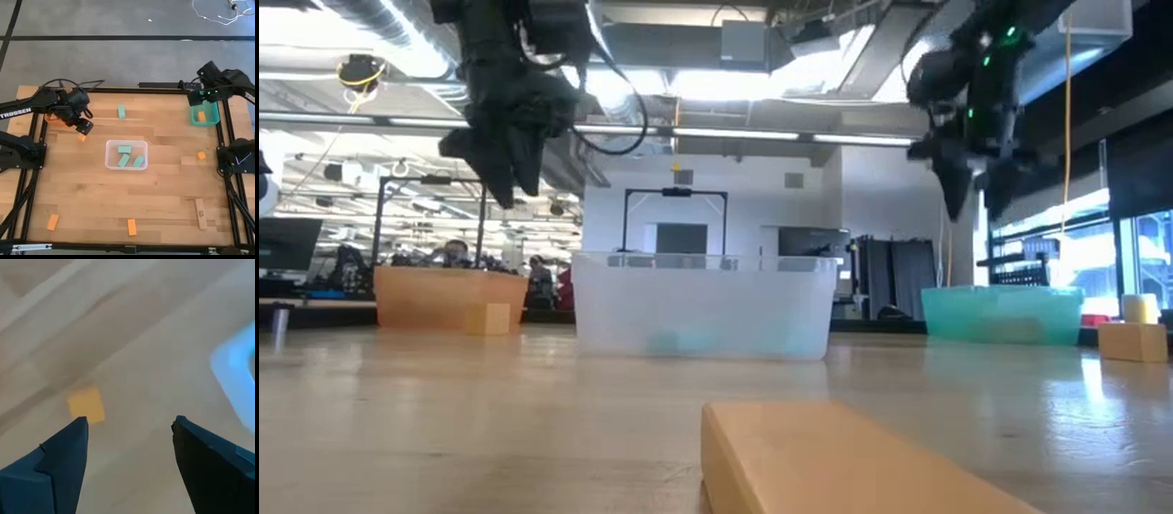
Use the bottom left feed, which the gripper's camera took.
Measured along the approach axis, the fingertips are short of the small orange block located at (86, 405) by 0.101 m.
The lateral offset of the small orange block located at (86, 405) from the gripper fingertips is 0.029 m left.
